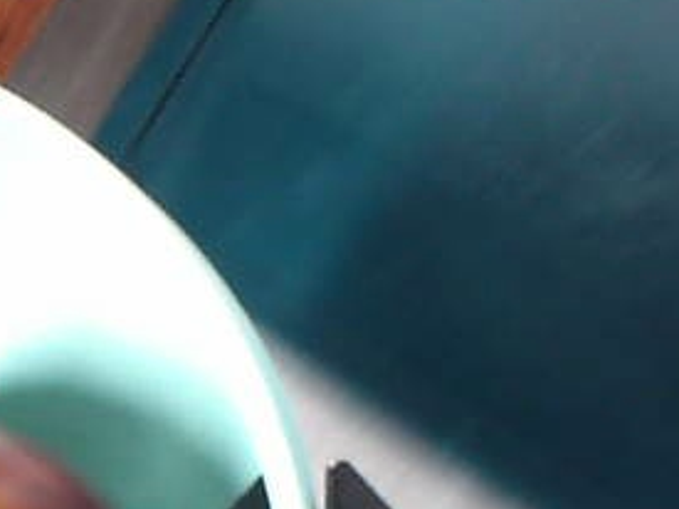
Determine whether point <95, 226> is located at a distance greater than 30 centimetres from the camera. (yes/no)
=> no
From the camera, how far is point <440, 198>?
=> 27.9 centimetres
How far does the camera sit from point <677, 179>?
=> 26.5 centimetres
